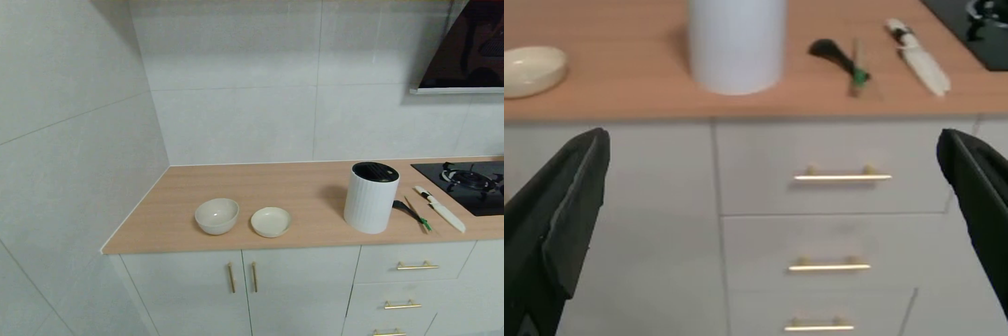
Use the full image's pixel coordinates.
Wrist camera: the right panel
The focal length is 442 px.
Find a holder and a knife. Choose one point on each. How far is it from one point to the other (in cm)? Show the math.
Holder: pixel (735, 9), depth ≈ 54.1 cm
Knife: pixel (917, 55), depth ≈ 68.3 cm
Offset across the image ≈ 27.9 cm
Depth offset = 68.3 - 54.1 = 14.2 cm
Total distance = sqrt(offset across the image^2 + depth offset^2) = sqrt(27.9^2 + 14.2^2) = 31.3 cm
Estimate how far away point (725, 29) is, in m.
0.553
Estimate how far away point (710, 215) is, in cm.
74.6
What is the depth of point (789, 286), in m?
0.863
